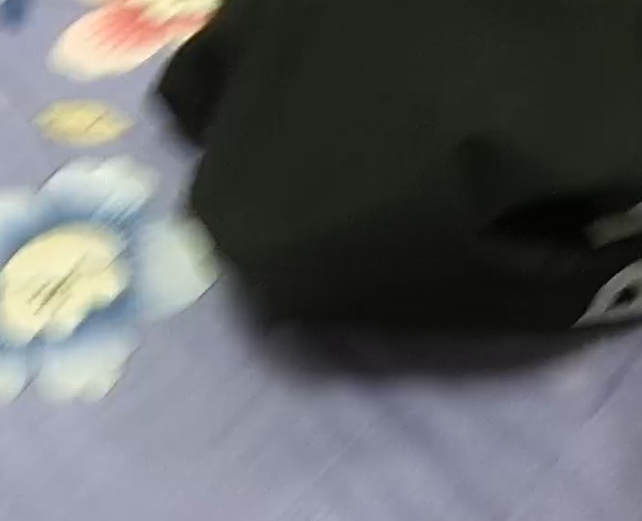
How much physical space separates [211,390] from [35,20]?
0.299 metres

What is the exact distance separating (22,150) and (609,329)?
311 mm

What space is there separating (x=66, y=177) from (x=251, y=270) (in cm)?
14.7

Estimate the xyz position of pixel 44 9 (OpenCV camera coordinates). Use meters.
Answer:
(-0.179, -0.178, 0.433)

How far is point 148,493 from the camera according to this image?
0.865 ft

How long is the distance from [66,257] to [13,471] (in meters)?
0.107

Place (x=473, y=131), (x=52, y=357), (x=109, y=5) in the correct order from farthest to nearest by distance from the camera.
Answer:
1. (x=109, y=5)
2. (x=52, y=357)
3. (x=473, y=131)

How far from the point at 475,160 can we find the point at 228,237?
9.4 centimetres

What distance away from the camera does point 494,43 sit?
0.267 metres

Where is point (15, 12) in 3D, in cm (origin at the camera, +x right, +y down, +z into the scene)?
(-20.3, -18.2, 43.9)

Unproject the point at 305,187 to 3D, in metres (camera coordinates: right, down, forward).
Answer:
(-0.005, -0.026, 0.252)

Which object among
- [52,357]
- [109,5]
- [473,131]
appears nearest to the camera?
[473,131]

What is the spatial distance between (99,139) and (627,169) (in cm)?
26.0

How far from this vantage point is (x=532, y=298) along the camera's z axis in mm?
269

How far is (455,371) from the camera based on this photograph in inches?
11.24

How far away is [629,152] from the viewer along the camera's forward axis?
236 mm

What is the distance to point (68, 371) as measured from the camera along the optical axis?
295 mm

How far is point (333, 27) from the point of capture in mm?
300

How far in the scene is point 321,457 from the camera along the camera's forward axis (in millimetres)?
269

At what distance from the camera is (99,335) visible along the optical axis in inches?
11.94

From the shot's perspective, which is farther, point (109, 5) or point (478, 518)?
point (109, 5)

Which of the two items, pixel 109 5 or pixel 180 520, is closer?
pixel 180 520
